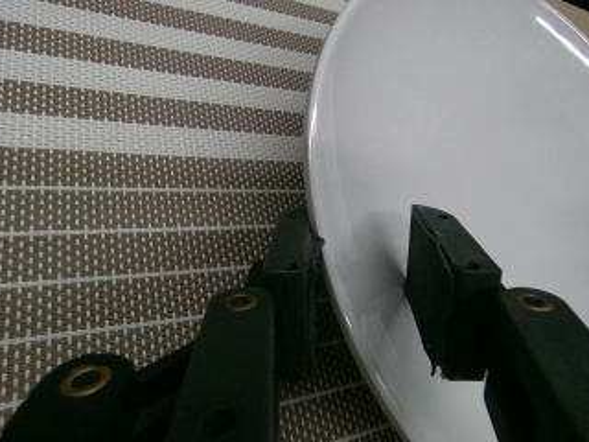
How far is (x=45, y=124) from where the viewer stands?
0.117 metres

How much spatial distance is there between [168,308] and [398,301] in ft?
0.193

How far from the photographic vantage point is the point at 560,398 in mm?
48

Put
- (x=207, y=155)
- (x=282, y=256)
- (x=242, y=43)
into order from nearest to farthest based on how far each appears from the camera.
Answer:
1. (x=282, y=256)
2. (x=207, y=155)
3. (x=242, y=43)

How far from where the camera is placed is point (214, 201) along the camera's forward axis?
125 mm

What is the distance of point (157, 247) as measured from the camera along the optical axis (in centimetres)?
11.3

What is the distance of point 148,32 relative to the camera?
0.145 metres

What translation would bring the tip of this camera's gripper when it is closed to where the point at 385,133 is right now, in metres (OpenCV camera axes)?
(0.008, -0.035, 0.011)

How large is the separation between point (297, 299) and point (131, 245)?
0.056m

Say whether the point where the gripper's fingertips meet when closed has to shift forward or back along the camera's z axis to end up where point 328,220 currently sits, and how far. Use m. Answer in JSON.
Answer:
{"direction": "back", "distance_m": 0.020}

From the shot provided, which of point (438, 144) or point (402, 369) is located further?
point (438, 144)

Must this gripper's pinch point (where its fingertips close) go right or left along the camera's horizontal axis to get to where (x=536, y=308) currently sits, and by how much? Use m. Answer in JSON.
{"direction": "right", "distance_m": 0.021}

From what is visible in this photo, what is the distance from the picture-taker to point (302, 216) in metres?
0.095

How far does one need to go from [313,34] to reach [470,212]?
0.351ft

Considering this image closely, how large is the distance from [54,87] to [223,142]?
5.0cm

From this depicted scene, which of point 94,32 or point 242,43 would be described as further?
point 242,43

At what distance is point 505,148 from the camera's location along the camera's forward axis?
0.159m

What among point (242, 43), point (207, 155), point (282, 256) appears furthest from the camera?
point (242, 43)

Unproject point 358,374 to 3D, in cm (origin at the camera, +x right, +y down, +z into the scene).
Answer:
(1.9, 4.5, 11.6)

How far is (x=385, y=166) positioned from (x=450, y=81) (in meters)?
0.065

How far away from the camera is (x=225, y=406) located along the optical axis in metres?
0.051

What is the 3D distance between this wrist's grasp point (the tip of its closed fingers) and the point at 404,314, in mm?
24

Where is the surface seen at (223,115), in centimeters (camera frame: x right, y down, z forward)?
(-2.4, -3.6, 14.1)

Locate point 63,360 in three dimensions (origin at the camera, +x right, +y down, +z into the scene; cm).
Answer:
(-5.1, 3.1, 9.4)

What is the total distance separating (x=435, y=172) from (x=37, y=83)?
4.89 inches

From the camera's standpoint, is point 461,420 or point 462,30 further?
point 462,30

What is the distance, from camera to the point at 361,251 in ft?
0.314
